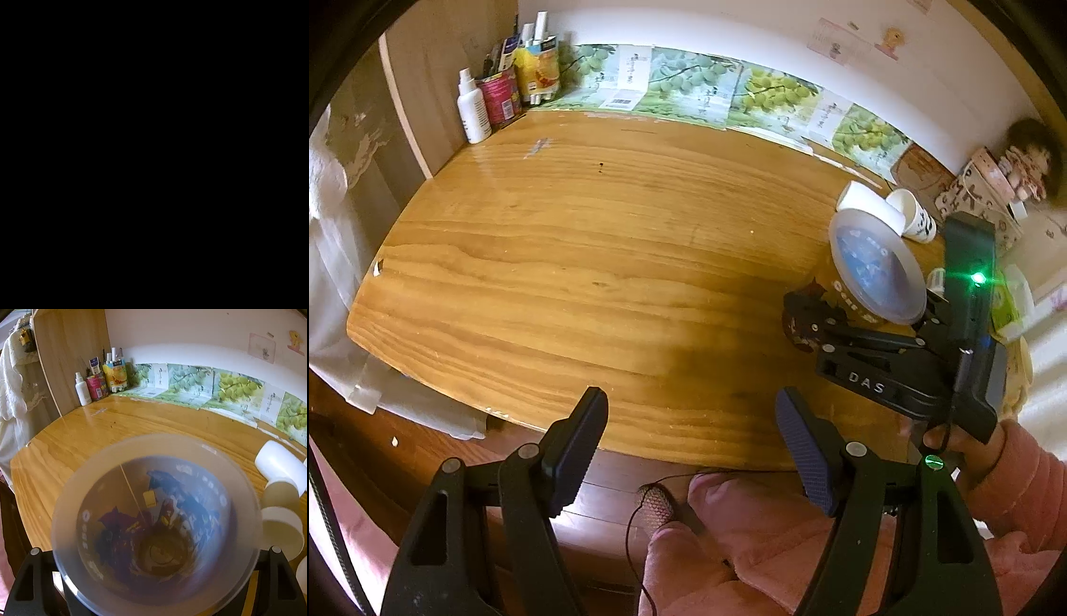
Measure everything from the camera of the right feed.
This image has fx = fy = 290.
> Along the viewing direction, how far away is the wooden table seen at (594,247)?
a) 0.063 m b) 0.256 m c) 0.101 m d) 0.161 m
b
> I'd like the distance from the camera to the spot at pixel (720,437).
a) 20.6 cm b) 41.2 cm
a
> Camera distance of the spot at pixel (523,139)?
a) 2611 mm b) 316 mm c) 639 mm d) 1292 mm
b
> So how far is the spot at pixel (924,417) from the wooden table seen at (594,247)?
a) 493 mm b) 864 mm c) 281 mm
c
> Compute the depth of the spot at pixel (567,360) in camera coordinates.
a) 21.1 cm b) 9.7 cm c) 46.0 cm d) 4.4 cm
a
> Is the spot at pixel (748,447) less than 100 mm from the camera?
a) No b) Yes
a
